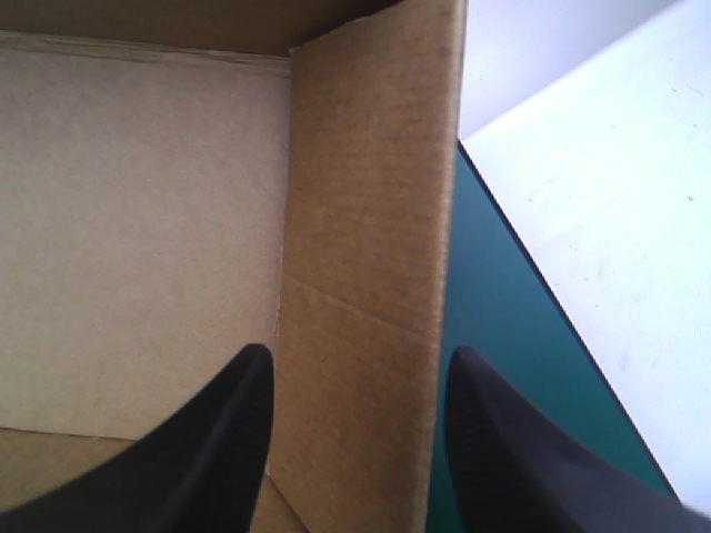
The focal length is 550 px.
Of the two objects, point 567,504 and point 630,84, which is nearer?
point 567,504

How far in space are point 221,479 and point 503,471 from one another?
0.042m

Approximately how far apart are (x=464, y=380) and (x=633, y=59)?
0.209 m

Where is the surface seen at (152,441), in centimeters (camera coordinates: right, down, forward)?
(-2.9, 2.9, 8.0)

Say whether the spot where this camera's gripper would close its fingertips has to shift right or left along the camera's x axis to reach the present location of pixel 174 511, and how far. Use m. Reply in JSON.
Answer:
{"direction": "left", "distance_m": 0.021}

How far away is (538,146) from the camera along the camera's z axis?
251 mm

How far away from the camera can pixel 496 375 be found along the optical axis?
0.104 metres

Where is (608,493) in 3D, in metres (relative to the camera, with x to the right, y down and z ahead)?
(0.031, 0.031, 0.069)

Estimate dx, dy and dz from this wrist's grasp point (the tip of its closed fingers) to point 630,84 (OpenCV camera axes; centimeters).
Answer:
(12.3, -10.3, 12.8)

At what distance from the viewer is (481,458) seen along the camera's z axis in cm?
9.4

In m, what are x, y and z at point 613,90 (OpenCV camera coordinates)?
(0.117, -0.068, 0.250)

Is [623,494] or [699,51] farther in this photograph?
[699,51]

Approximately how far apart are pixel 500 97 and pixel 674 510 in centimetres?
21.1

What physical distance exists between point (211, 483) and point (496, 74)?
22.1 cm

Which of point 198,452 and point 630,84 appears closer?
point 198,452

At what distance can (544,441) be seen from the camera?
8.2 cm

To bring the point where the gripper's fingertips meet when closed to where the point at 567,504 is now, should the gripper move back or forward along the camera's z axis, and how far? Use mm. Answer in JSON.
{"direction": "back", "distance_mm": 57}

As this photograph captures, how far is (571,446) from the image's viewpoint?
0.267ft

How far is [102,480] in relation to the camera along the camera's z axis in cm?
7.0

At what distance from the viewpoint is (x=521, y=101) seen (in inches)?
9.84

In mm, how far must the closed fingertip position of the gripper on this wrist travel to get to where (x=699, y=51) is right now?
231

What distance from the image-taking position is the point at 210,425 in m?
0.085

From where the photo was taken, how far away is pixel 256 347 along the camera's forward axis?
0.382 feet

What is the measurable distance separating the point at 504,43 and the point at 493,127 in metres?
0.037
